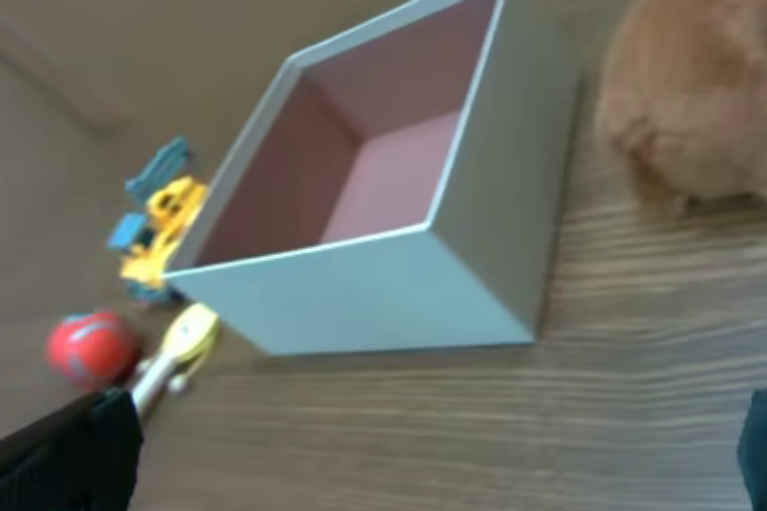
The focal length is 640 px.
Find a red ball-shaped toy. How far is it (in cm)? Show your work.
Pixel: (92, 343)
Endpoints: (66, 320), (123, 376)
Span in the image = sqrt((123 - 66)^2 + (376 - 320)^2) = 80 px
True span ≈ 5.9 cm
Depth = focal length * true span / span in the image = 640 * 5.9 / 80 = 47.2 cm
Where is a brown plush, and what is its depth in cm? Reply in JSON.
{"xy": [715, 91], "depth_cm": 24.3}
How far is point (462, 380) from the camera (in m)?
0.300
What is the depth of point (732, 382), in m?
0.231
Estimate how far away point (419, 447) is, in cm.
28.9
